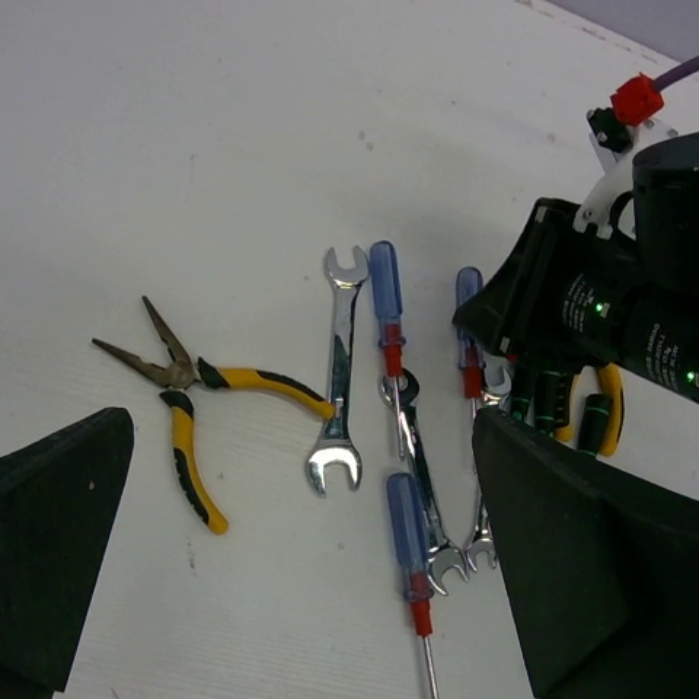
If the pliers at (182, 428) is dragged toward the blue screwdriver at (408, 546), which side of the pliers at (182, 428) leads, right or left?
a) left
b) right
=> b) right
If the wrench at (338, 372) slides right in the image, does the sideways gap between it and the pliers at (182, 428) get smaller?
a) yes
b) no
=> b) no
